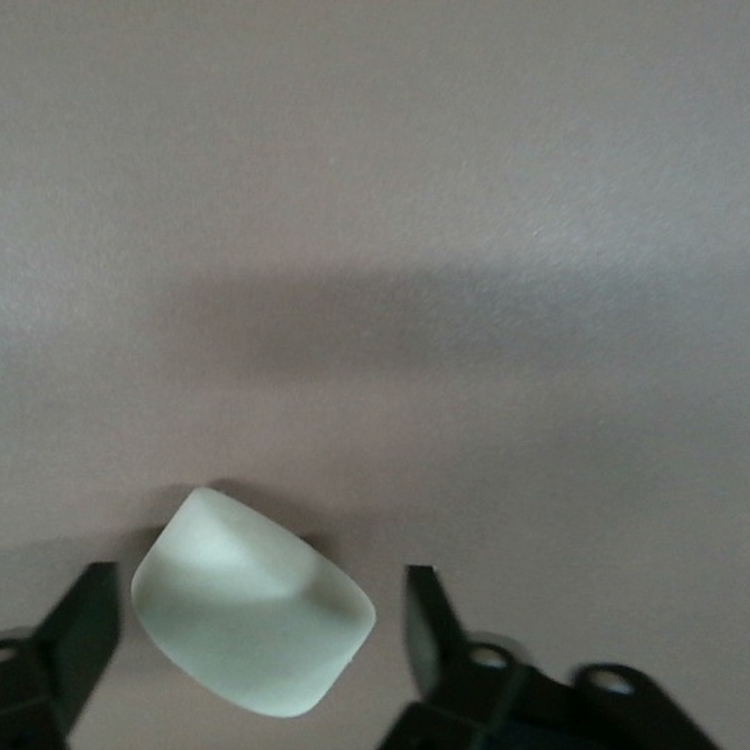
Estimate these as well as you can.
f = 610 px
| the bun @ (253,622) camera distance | 14.1 centimetres |
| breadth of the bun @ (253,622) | 5.6 centimetres |
